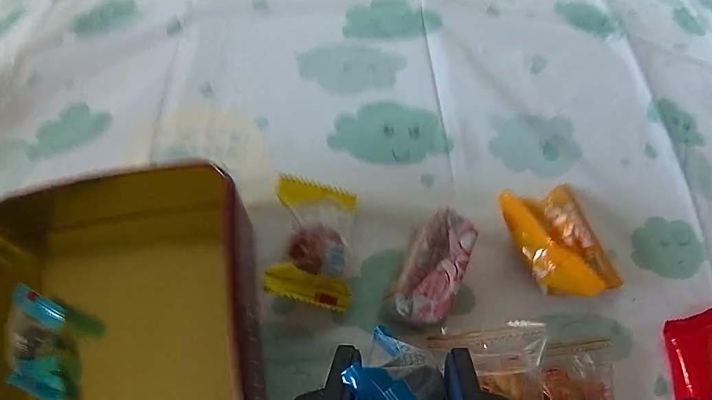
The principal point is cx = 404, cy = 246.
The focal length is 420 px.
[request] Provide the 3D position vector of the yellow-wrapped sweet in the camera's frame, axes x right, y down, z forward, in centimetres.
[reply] (-3.9, -0.3, 18.3)
